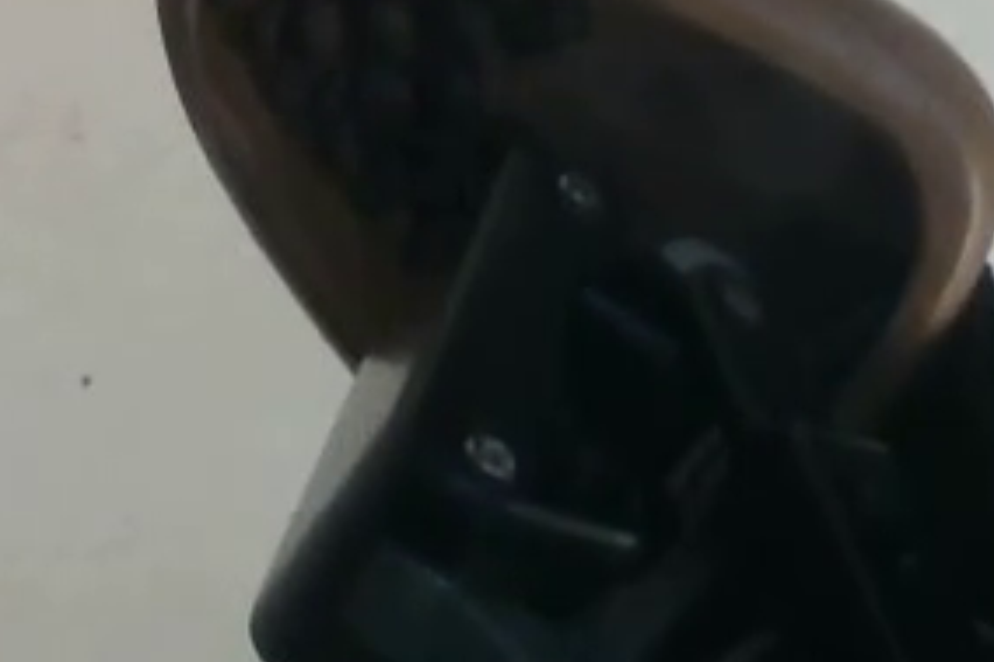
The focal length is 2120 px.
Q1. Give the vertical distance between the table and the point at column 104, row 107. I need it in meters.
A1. 0.000 m

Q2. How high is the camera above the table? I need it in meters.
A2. 0.277 m

